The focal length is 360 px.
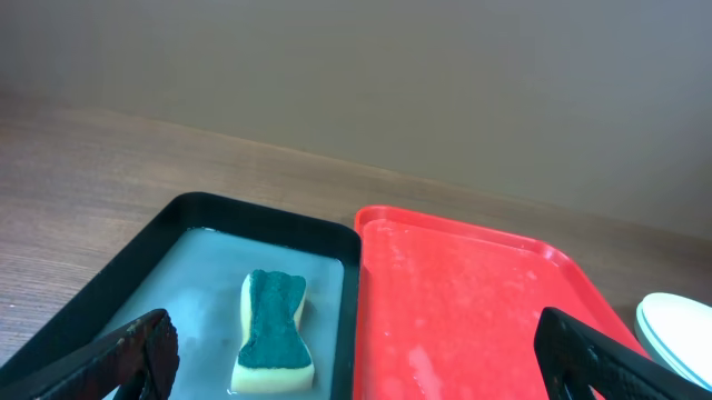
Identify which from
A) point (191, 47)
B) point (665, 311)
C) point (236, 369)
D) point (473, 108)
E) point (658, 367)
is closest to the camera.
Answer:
point (658, 367)

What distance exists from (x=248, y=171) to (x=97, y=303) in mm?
286

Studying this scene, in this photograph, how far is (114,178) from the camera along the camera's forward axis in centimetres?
42.1

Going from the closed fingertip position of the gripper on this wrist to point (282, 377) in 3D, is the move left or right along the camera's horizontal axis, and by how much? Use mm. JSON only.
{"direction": "left", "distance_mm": 48}

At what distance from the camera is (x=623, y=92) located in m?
0.572

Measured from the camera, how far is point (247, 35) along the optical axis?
0.528 meters

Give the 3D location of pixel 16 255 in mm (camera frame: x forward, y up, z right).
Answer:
(294, -45, -280)

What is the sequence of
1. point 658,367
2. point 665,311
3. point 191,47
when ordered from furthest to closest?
1. point 191,47
2. point 665,311
3. point 658,367

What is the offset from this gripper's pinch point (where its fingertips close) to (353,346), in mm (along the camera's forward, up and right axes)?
(174, -75, -1)

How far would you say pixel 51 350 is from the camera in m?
0.213

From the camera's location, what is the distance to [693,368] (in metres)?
0.356

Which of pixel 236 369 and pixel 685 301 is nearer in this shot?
pixel 236 369

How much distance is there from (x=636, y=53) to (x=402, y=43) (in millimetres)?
357

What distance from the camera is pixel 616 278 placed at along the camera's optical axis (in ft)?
1.615

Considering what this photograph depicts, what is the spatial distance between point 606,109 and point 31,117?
0.871 metres

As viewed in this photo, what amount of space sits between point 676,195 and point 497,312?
56.2 cm

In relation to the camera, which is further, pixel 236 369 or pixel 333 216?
pixel 333 216

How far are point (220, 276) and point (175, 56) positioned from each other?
39.1cm

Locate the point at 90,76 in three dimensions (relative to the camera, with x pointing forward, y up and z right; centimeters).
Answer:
(55.9, 19.5, -41.6)

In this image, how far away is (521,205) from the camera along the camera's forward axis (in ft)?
2.088

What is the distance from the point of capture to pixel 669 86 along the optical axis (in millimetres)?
566

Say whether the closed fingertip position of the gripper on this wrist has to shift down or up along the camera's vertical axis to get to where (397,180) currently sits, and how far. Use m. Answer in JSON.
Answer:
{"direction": "up", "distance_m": 0.067}

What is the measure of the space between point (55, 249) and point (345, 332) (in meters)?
0.260

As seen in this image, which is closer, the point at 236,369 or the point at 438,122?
the point at 236,369

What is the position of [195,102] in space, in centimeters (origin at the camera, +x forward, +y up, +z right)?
(58.0, 15.8, -26.0)

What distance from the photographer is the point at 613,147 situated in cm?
62.2

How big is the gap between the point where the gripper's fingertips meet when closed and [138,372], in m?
0.051
